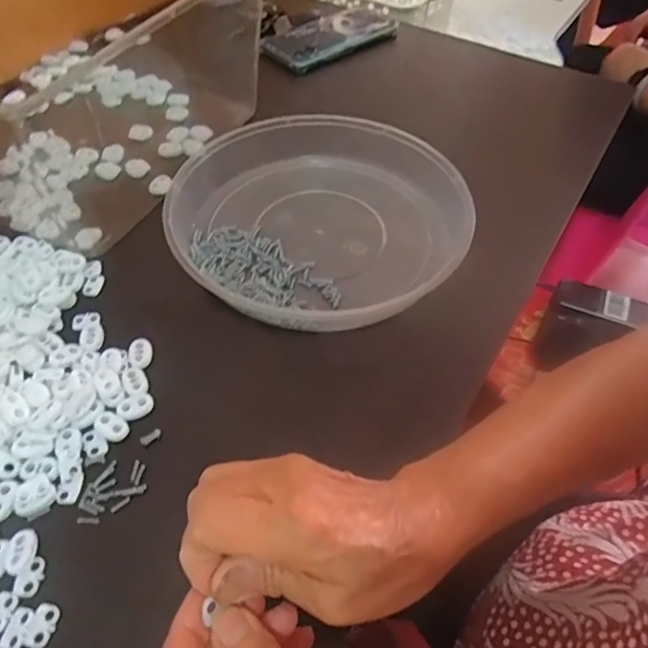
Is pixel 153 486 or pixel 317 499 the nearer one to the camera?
pixel 317 499

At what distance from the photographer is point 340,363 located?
1.240 ft

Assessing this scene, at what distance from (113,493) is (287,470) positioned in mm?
127

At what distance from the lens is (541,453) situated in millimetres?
270

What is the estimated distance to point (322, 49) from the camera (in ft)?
2.086

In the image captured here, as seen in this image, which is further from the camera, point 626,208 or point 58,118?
point 626,208

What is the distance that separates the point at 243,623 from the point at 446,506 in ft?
0.336

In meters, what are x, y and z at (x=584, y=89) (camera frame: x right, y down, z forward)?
(0.299, -0.269, 0.619)

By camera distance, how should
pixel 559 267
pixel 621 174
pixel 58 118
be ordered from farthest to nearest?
pixel 559 267
pixel 621 174
pixel 58 118

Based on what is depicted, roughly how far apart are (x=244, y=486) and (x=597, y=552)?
0.848 feet

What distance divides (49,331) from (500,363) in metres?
0.580

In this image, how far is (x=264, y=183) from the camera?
48.2cm

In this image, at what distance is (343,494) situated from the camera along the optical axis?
0.239 meters

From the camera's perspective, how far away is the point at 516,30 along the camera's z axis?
0.908m

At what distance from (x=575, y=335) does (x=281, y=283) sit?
0.499 m

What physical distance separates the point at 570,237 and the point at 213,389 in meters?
0.880

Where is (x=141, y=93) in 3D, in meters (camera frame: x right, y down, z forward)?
(-0.197, -0.249, 0.581)

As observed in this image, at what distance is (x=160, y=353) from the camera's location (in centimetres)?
37.4

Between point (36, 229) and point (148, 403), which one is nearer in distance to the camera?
point (148, 403)

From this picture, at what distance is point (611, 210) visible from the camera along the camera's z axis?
0.939 m

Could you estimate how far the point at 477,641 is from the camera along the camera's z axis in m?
0.349

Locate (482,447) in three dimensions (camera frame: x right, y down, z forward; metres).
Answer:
(0.081, 0.064, 0.277)

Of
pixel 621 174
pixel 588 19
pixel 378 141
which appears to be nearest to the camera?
pixel 378 141
